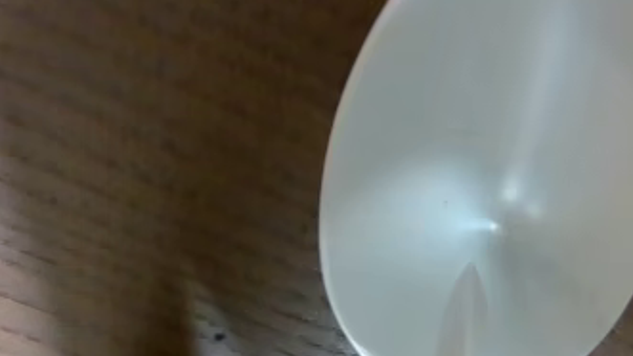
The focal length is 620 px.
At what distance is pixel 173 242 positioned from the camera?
85 millimetres

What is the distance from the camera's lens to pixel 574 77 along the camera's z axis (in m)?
0.063

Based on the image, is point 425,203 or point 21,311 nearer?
point 425,203

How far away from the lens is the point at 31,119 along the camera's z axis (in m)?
0.082

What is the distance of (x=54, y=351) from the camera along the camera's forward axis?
0.095 metres

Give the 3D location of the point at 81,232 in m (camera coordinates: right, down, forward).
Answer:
(-0.030, 0.007, 0.087)

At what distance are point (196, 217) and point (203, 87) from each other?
1.7 centimetres

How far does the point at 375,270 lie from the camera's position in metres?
0.076

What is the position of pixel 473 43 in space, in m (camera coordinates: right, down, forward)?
(0.016, -0.014, 0.064)

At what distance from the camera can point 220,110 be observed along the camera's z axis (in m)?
0.078

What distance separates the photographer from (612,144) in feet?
0.215

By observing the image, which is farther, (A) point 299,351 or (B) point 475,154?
(A) point 299,351

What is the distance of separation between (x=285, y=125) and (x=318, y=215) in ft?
0.040

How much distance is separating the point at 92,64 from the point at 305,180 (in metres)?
0.028

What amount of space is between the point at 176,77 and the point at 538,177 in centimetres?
4.4

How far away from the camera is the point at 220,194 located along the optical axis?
8.2cm

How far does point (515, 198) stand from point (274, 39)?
0.033 metres

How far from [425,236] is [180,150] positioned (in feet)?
0.104

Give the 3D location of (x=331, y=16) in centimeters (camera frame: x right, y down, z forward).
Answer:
(0.2, -1.8, 7.2)

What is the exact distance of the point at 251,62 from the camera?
0.248ft

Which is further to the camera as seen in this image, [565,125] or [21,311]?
[21,311]
